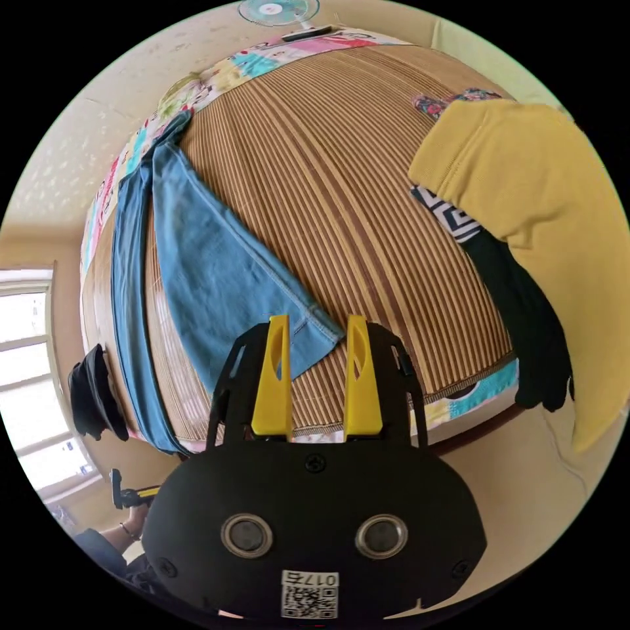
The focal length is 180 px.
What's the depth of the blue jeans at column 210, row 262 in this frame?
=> I'd estimate 22 cm.
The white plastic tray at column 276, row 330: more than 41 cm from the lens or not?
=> I don't see any white plastic tray in this image.
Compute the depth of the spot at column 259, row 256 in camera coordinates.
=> I'd say 20 cm.
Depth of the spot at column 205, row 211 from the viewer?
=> About 22 cm from the camera.
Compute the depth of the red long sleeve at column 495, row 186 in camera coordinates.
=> I can't see the red long sleeve here.
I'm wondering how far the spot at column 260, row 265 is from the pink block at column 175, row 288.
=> I don't see a pink block.
